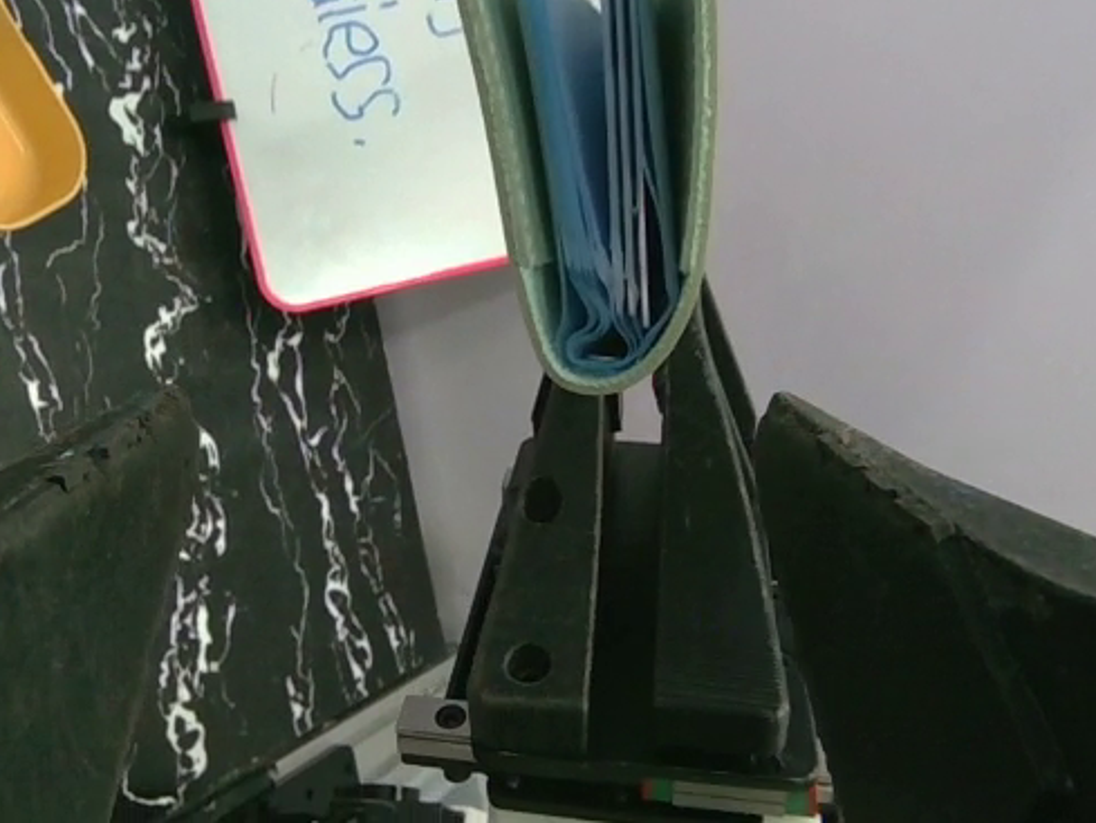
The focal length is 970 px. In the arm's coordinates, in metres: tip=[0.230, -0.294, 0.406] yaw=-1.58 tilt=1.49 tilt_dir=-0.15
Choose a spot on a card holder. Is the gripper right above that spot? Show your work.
Card holder: pixel (592, 72)
Spot straight below the gripper: (471, 409)
Offset right in the image ≈ -0.019 m (as if seen from straight overhead; perspective puts the point's pixel right of the landing spot)
Offset up in the image ≈ 0.038 m
Image right, in the arm's axes = (cos(yaw), sin(yaw)) = (cos(-1.58), sin(-1.58)) = (-0.009, -1.000)
Image up, in the arm's axes = (-sin(yaw), cos(yaw)) = (1.000, -0.009)
Move = offset right × image right + offset up × image up = -0.019 × (-0.009, -1.000) + 0.038 × (1.000, -0.009) = (0.038, 0.019) m
New position = tip + move = (0.230, -0.294) + (0.038, 0.019) = (0.268, -0.275) m
Length of the move = √(0.038² + 0.019²) = 0.042 m
Lined up (within 0.02 m)? 0.042 ≥ 0.02, so no
